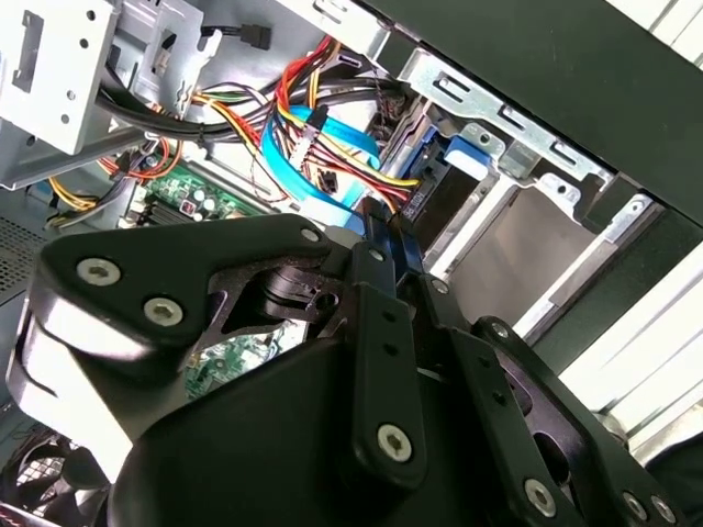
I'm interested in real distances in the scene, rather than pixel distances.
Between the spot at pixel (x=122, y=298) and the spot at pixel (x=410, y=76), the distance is 0.11 meters.
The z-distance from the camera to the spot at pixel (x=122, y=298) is 0.07 meters.
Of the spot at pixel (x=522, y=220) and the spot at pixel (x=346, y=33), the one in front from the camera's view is the spot at pixel (x=346, y=33).
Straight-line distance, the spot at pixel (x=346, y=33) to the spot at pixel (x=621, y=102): 0.09 meters.
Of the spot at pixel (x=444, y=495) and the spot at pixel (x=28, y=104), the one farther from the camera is the spot at pixel (x=28, y=104).
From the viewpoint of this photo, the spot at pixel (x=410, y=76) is 0.14 meters away.
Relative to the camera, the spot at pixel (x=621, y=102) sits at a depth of 0.13 meters.
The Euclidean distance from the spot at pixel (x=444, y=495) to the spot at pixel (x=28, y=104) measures 0.19 meters.
